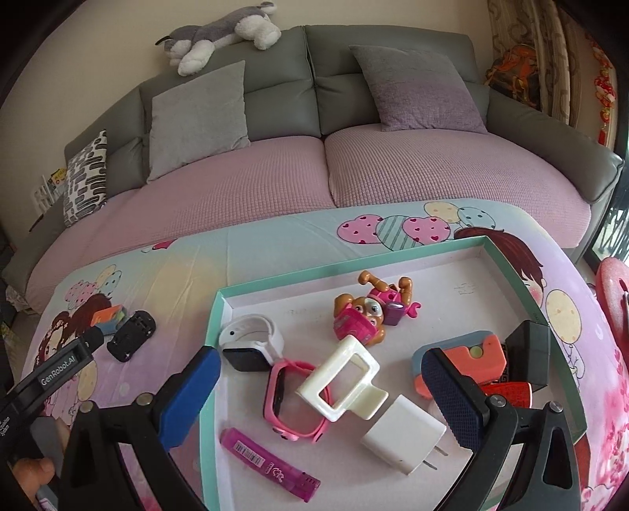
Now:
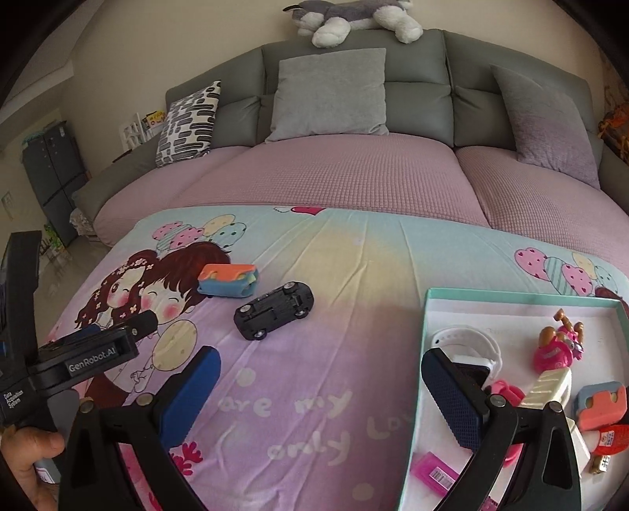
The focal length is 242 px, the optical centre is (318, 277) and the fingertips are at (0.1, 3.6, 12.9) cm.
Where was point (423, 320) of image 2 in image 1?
[209, 320]
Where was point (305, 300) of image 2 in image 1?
[148, 323]
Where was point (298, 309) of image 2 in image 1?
[146, 331]
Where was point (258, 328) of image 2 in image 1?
[125, 352]
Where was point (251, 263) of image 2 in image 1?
[120, 303]
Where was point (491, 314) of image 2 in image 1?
[293, 296]
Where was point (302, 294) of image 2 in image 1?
[144, 319]
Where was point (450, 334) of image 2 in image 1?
[242, 325]
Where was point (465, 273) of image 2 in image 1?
[274, 264]
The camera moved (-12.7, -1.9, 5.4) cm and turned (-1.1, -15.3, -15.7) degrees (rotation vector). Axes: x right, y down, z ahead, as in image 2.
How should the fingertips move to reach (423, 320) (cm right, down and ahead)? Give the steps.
Match in image 1: (209, 320)
Lens distortion: too large to triangulate
Estimated depth: about 16.6 cm
Right of the camera: about 7.8 cm
Down from the camera: about 3.2 cm
Offset = (right, down, depth) - fingertips = (7.8, 3.2, 16.6) - (0.1, 3.6, 12.9) = (7.7, -0.4, 3.7) cm
Between the fingers? no
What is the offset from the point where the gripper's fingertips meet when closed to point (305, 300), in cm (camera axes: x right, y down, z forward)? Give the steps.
Match in image 1: (148, 323)
Lens distortion: too large to triangulate
Estimated depth: about 22.0 cm
Right of the camera = (x - centre x) * depth / focal length = (305 - 318) * 22.0 / 242 = -1.2 cm
Down from the camera = (y - centre y) * depth / focal length = (300 - 277) * 22.0 / 242 = 2.1 cm
Offset = (right, down, depth) - fingertips = (-1.2, 2.1, 22.0) - (0.1, 3.6, 12.9) = (-1.3, -1.5, 9.1) cm
Between the fingers? no
